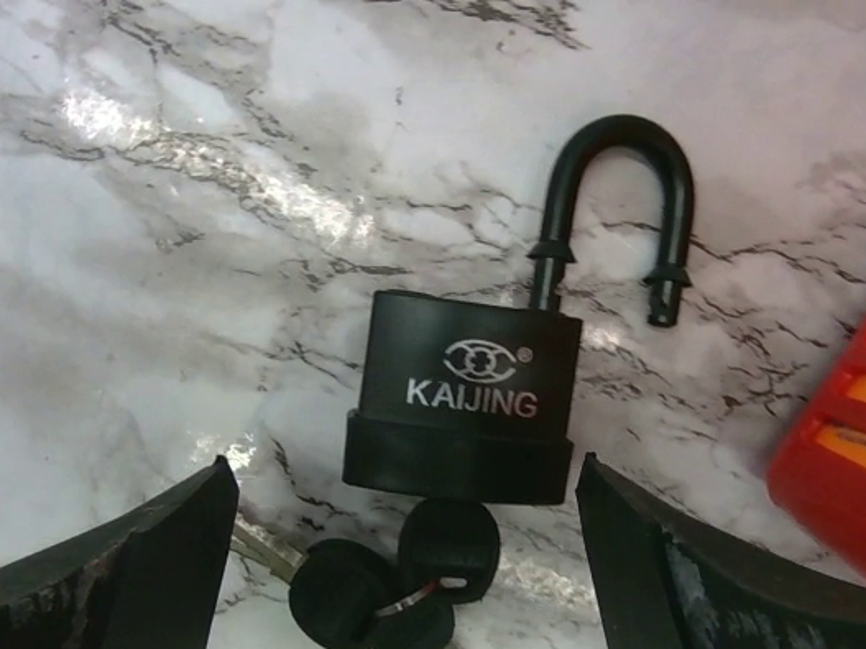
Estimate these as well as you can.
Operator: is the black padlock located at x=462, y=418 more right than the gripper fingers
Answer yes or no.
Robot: yes
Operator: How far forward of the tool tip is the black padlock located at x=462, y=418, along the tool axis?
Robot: Roughly 1.4 cm.
